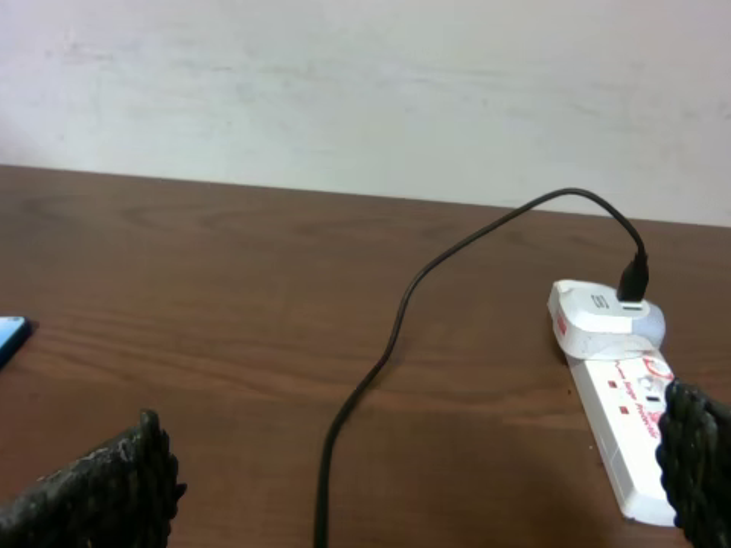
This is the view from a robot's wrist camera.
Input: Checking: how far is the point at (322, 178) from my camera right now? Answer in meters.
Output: roughly 0.620 m
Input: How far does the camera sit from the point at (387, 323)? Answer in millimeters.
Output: roughly 400 mm
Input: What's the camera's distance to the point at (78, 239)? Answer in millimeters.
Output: roughly 506 mm
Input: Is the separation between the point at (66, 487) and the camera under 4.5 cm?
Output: no
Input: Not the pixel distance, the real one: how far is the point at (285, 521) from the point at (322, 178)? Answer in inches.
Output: roughly 17.3 in
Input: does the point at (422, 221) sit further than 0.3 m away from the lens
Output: yes
